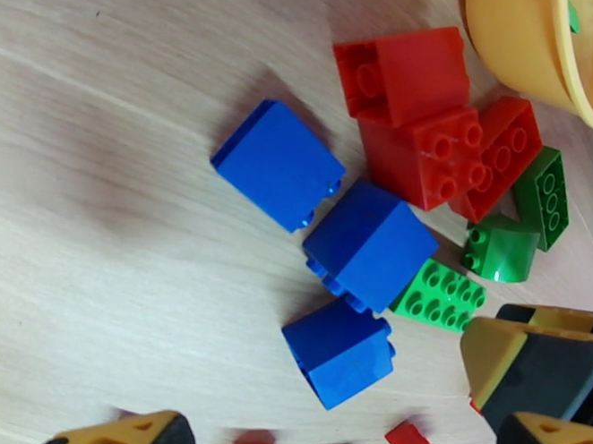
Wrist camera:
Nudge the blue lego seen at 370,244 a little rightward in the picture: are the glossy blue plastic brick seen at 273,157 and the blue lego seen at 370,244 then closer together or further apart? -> Further apart.
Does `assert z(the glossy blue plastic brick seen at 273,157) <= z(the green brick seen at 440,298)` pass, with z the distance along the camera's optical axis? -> Yes.
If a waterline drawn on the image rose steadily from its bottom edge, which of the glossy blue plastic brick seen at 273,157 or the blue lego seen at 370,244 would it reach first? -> The blue lego.
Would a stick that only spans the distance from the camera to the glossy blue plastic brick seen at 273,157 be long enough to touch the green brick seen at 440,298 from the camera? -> No.
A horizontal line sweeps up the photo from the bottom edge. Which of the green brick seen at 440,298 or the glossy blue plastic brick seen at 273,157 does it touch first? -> The green brick.
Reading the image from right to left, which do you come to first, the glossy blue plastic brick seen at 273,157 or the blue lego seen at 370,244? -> The blue lego.
